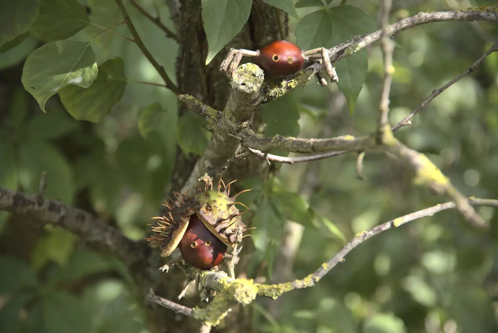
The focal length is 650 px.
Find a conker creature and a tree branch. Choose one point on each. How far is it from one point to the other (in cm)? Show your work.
Conker creature: pixel (279, 60), depth ≈ 37.1 cm
Tree branch: pixel (228, 120), depth ≈ 38.0 cm
Offset in the image plane ≈ 4.5 cm
Depth offset = 38.0 - 37.1 = 0.9 cm
Total distance = sqrt(offset in the image plane^2 + depth offset^2) = sqrt(4.5^2 + 0.9^2) = 4.6 cm
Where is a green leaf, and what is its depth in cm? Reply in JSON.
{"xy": [336, 35], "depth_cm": 43.2}
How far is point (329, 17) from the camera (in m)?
0.44
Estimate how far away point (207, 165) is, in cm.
42.8
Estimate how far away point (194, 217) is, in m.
0.39
